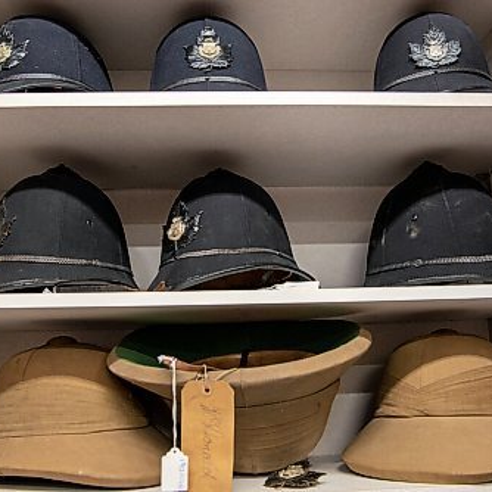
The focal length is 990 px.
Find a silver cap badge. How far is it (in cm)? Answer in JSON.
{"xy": [435, 49], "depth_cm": 142.5}
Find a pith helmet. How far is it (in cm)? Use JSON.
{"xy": [255, 376], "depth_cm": 121.9}
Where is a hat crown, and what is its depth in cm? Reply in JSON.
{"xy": [58, 395], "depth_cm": 129.6}
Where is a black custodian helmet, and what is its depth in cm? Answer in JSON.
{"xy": [52, 239], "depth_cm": 134.6}
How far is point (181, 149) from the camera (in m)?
1.446
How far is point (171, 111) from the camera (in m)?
1.326
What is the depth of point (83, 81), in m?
1.408
